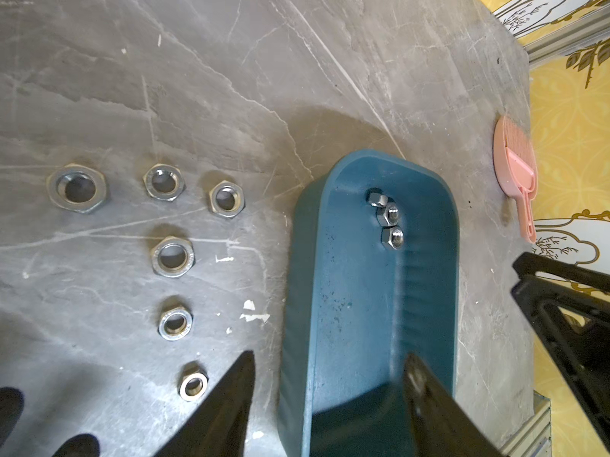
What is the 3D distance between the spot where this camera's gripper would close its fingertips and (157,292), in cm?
13.1

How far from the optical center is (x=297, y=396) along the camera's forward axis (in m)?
0.171

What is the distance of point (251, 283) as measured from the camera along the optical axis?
0.676 feet

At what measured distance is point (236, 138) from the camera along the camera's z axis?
0.659 ft

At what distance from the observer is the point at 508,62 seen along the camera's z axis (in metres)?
0.459

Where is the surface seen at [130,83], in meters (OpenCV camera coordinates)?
(-0.110, -0.086, 0.169)

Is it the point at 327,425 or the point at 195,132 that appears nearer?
the point at 195,132

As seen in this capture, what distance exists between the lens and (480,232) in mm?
389

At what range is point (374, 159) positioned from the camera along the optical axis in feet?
0.616

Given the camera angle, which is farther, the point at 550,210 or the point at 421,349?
the point at 550,210

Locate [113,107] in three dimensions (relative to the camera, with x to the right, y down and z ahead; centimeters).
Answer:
(-11.7, -7.0, 16.4)

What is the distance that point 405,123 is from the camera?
0.985ft

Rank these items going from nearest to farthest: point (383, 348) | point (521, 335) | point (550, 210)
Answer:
point (383, 348) < point (521, 335) < point (550, 210)

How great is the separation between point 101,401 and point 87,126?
15.1cm

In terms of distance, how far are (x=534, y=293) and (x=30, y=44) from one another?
0.309 meters

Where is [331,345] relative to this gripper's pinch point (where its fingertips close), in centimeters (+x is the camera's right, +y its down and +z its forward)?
(1.8, 5.3, 14.3)

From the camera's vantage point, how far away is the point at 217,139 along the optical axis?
19.4 centimetres

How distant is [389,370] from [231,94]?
0.955 feet

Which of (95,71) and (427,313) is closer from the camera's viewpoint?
(95,71)

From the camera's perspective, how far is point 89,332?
0.159 metres

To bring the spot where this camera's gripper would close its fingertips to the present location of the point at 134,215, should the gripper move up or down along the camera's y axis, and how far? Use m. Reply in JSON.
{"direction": "up", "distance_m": 0.056}

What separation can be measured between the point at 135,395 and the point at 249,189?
145 mm

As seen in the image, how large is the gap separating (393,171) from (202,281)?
0.171 m

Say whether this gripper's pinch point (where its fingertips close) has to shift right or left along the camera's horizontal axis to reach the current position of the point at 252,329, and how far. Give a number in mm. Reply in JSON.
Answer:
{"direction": "left", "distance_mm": 48}

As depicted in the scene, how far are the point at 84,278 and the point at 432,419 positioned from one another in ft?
0.610

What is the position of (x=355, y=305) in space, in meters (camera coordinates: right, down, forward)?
(0.052, 0.071, 0.254)

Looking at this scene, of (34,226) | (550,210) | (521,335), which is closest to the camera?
(34,226)
